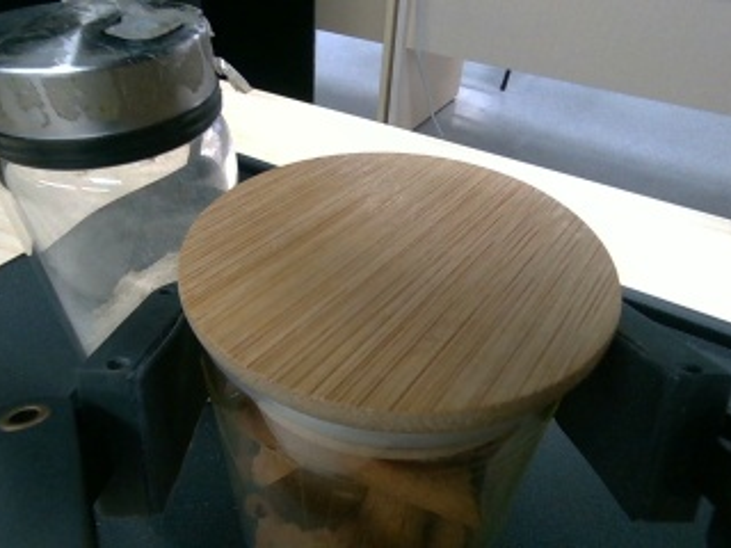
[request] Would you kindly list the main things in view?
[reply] There is a wooden-lidded jar holding brown pieces, a clear container with a metal top, two dark gripper fingers, a pale wooden surface and a grey floor.
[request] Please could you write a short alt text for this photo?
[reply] A close-up of a wooden-lidded clear jar between dark gripper fingers, with a metal-topped container beside it.
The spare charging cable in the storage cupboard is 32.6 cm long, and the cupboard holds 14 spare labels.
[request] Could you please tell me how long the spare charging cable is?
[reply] The spare charging cable is 32.6 cm long.
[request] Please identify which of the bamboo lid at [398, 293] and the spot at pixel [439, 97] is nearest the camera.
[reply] bamboo lid at [398, 293]
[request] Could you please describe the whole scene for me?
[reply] A clear jar with a round wooden lid stands between two dark gripper fingers, and brown pieces are visible inside it. To the left is another clear container with a shiny metal top and a black band. Behind them are a pale wooden surface, a grey floor and some light-coloured panels.
